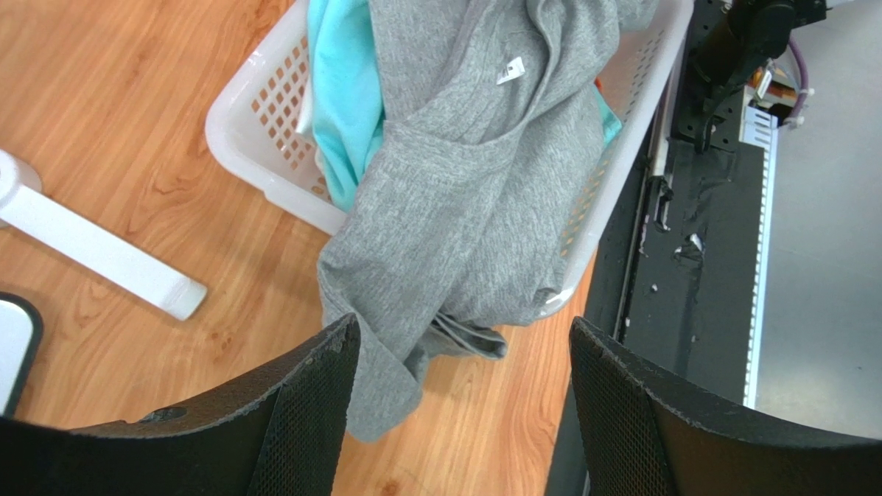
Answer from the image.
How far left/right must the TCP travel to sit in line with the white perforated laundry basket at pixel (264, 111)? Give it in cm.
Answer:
The off-center distance of the white perforated laundry basket at pixel (264, 111) from the gripper centerline is 14.5 centimeters left.
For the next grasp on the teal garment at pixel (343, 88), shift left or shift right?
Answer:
To center on the teal garment at pixel (343, 88), the arm must translate left.
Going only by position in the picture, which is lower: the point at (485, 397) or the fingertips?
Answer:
The point at (485, 397) is lower in the picture.
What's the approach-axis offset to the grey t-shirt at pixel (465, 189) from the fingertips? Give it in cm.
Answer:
Counting only the direction the gripper points, the grey t-shirt at pixel (465, 189) is ahead of the jaw tips by 11.5 centimeters.
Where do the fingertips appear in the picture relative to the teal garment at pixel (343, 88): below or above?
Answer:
In the picture, the fingertips are below the teal garment at pixel (343, 88).
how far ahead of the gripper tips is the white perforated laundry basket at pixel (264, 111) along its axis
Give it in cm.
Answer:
Ignoring sideways offset, the white perforated laundry basket at pixel (264, 111) is ahead of the fingertips along the gripper's pointing direction by 22.1 centimeters.
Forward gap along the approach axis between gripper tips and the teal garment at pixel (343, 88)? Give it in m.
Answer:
Depth-wise, along the approach, the teal garment at pixel (343, 88) lies in front of the fingers by 0.223 meters.
